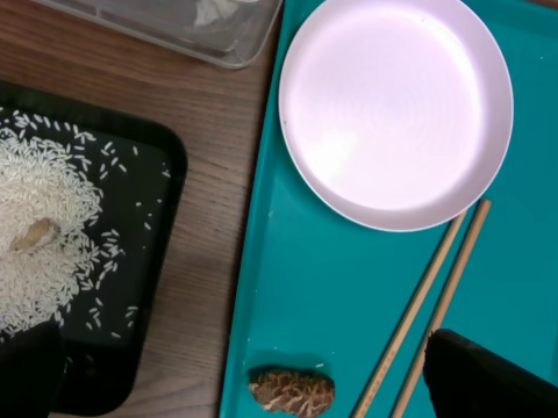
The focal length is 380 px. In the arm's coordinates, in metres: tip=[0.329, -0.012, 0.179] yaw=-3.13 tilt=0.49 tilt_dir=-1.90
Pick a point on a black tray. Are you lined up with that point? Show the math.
Black tray: pixel (101, 369)
Where the gripper would land: (201, 256)
Gap right in the image ≈ -0.070 m
Gap up in the image ≈ -0.079 m
Image right, in the arm's axes = (cos(yaw), sin(yaw)) = (cos(-3.13), sin(-3.13)) = (-1.000, -0.012)
Image up, in the arm's axes = (-sin(yaw), cos(yaw)) = (0.012, -1.000)
Move = gap right · image right + gap up · image up = -0.070 · (-1.000, -0.012) + (-0.079) · (0.012, -1.000) = (0.069, 0.080) m
Goal = tip + move = (0.329, -0.012) + (0.069, 0.080) = (0.398, 0.068) m
Length of the move = √(0.069² + 0.080²) = 0.106 m
Lined up (within 0.02 m)? 0.106 ≥ 0.02, so no
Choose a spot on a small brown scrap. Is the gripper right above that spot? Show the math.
Small brown scrap: pixel (295, 393)
Where the gripper would land: (201, 256)
Gap right in the image ≈ 0.065 m
Gap up in the image ≈ -0.094 m
Image right, in the arm's axes = (cos(yaw), sin(yaw)) = (cos(-3.13), sin(-3.13)) = (-1.000, -0.012)
Image up, in the arm's axes = (-sin(yaw), cos(yaw)) = (0.012, -1.000)
Move = gap right · image right + gap up · image up = 0.065 · (-1.000, -0.012) + (-0.094) · (0.012, -1.000) = (-0.066, 0.093) m
Goal = tip + move = (0.329, -0.012) + (-0.066, 0.093) = (0.263, 0.081) m
Length of the move = √((-0.066)² + 0.093²) = 0.114 m
Lined up (within 0.02 m)? 0.114 ≥ 0.02, so no
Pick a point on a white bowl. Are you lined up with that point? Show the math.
White bowl: pixel (396, 98)
Where the gripper would land: (201, 256)
Gap right in the image ≈ 0.150 m
Gap up in the image ≈ 0.122 m
Image right, in the arm's axes = (cos(yaw), sin(yaw)) = (cos(-3.13), sin(-3.13)) = (-1.000, -0.012)
Image up, in the arm's axes = (-sin(yaw), cos(yaw)) = (0.012, -1.000)
Move = gap right · image right + gap up · image up = 0.150 · (-1.000, -0.012) + 0.122 · (0.012, -1.000) = (-0.149, -0.124) m
Goal = tip + move = (0.329, -0.012) + (-0.149, -0.124) = (0.180, -0.136) m
Length of the move = √((-0.149)² + (-0.124)²) = 0.194 m
Lined up (within 0.02 m)? 0.194 ≥ 0.02, so no
